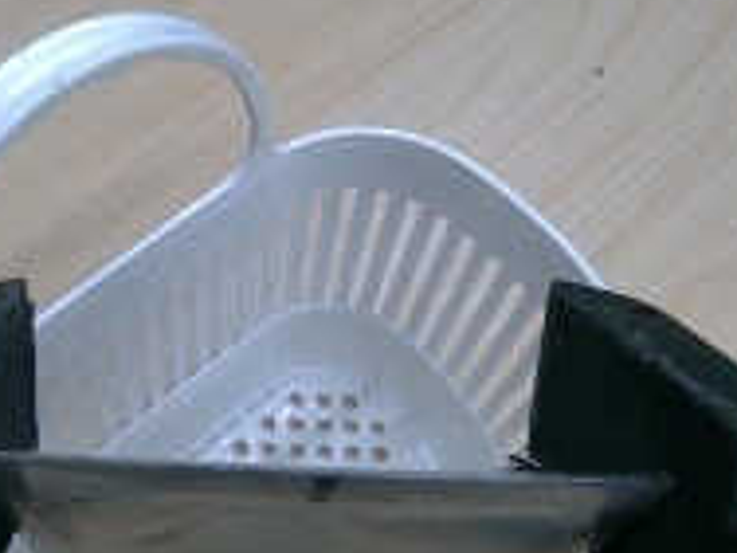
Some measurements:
### Given the point at (99, 417) and the point at (668, 335), return the one closer to the camera.
the point at (668, 335)

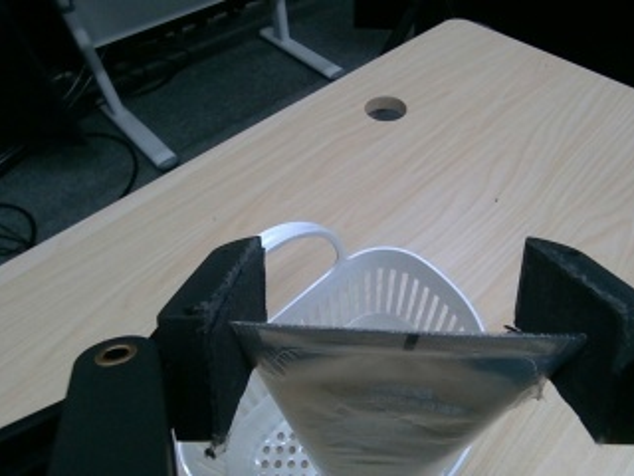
### Given the point at (94, 163) and the point at (609, 248), return the one closer to the camera.
the point at (609, 248)

